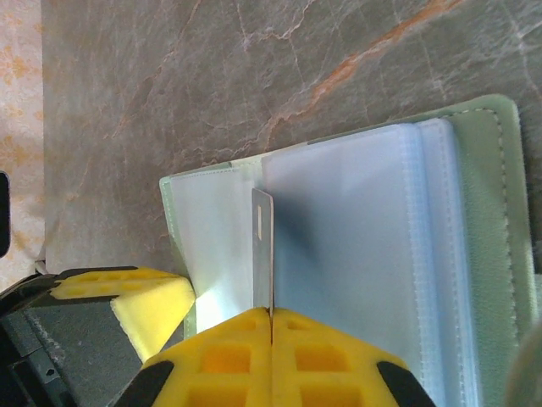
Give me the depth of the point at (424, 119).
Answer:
The point at (424, 119) sits about 8.9cm away.
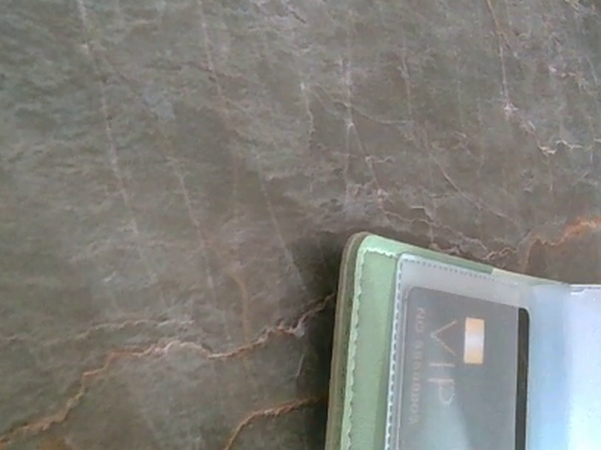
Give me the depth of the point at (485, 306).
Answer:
The point at (485, 306) sits about 14.0cm away.
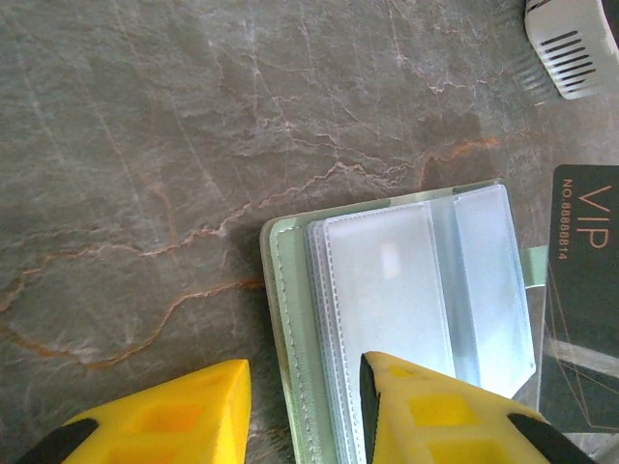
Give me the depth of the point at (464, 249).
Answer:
The point at (464, 249) sits about 15.2cm away.
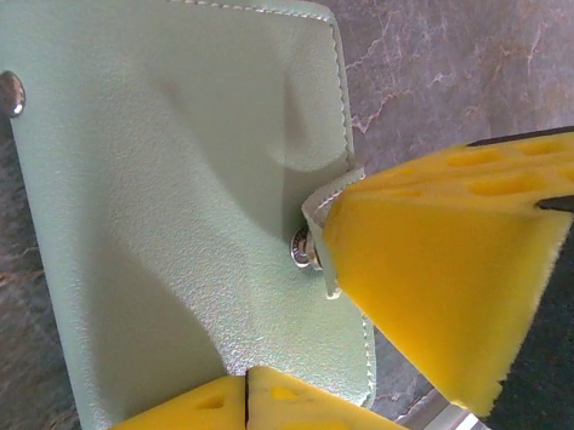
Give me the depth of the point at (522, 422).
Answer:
The point at (522, 422) sits about 7.4cm away.
